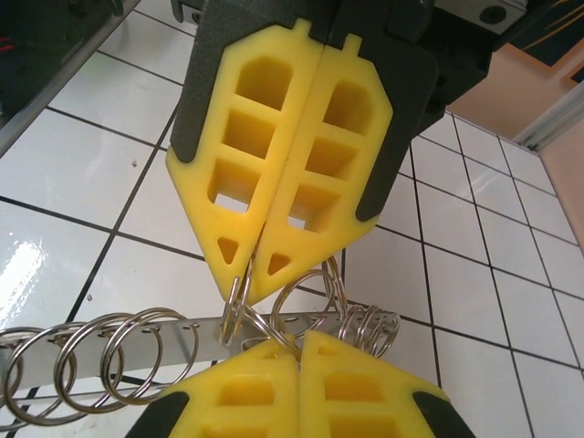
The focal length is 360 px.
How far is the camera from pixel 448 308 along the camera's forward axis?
0.371 m

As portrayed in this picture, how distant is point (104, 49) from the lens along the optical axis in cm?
38.1

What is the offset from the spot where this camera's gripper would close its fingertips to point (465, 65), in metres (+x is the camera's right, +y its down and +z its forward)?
(0.050, -0.082, 0.015)

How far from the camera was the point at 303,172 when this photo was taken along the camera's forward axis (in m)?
0.083

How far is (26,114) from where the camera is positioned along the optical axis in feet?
0.997

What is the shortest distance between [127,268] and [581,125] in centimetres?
78.3

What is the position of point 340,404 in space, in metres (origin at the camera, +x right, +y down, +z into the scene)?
(0.008, 0.031, 0.060)

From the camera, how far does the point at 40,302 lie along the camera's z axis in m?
0.235

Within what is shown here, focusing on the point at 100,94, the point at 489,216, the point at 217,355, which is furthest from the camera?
the point at 489,216

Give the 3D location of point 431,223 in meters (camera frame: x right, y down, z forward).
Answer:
(0.169, 0.000, 0.436)

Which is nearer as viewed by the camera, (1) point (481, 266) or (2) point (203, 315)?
(2) point (203, 315)

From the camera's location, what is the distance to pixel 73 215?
0.899ft

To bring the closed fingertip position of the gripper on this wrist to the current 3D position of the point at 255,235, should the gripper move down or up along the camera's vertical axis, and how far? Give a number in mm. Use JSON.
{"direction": "up", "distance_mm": 31}

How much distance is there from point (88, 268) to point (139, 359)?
0.544 feet

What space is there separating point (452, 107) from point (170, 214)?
0.602 meters

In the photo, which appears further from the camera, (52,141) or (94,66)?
(94,66)

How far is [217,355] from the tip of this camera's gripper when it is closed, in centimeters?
5.1

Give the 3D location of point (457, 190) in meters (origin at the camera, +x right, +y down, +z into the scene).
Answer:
(0.230, -0.045, 0.498)

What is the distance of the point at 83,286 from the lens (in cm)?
25.0

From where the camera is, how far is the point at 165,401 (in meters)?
0.062

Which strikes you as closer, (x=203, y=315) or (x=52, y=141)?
(x=203, y=315)

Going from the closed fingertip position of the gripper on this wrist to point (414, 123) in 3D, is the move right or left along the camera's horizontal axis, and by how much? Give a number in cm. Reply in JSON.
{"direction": "right", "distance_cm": 2.7}

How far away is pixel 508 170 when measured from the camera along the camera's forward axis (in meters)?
0.588

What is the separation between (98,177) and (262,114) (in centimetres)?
26.9

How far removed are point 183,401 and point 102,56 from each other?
41.6cm

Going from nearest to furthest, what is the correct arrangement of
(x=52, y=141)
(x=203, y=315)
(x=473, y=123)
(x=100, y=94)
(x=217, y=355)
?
(x=217, y=355)
(x=203, y=315)
(x=52, y=141)
(x=100, y=94)
(x=473, y=123)

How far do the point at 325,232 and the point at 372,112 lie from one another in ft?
0.098
